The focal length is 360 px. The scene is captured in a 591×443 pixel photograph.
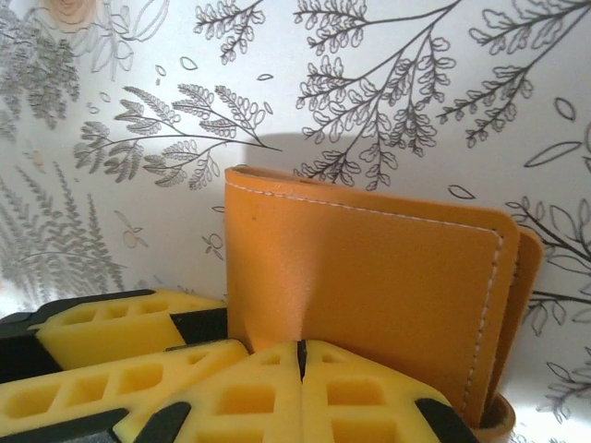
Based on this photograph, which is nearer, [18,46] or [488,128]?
[488,128]

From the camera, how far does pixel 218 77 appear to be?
0.347 feet

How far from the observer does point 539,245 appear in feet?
0.234

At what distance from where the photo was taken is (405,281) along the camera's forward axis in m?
0.077

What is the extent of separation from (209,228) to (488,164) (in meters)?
0.089

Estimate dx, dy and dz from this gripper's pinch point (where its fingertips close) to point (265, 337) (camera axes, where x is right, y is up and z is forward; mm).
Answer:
(-10, 3, 7)

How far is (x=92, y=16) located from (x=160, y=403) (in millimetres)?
131

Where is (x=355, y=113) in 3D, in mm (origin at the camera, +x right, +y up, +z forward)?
(14, 26, 87)

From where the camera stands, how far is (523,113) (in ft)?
0.229

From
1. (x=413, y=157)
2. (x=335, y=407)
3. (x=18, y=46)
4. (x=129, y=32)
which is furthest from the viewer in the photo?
(x=18, y=46)

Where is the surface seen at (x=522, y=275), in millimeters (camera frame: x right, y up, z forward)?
(46, -11, 74)

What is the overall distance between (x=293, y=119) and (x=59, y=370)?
10.8 cm

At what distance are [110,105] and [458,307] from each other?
0.137 meters

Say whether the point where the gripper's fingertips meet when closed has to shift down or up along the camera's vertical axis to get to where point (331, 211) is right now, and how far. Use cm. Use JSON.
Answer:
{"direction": "up", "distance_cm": 3.8}

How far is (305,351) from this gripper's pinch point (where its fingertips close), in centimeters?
1.2

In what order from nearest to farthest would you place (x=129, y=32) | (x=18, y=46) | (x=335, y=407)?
1. (x=335, y=407)
2. (x=129, y=32)
3. (x=18, y=46)

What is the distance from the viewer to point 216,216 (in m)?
0.123

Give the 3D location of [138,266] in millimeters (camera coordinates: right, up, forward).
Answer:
(-70, -20, 158)

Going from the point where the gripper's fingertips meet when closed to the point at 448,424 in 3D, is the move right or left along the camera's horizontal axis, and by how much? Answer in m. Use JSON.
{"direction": "right", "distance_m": 0.022}

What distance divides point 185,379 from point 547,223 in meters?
0.089

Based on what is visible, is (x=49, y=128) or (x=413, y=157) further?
(x=49, y=128)

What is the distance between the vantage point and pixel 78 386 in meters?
0.088

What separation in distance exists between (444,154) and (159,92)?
0.093m

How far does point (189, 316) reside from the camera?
0.399ft

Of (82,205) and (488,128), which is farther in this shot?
(82,205)

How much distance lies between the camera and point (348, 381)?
0.071 metres

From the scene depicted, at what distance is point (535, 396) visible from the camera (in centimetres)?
8.4
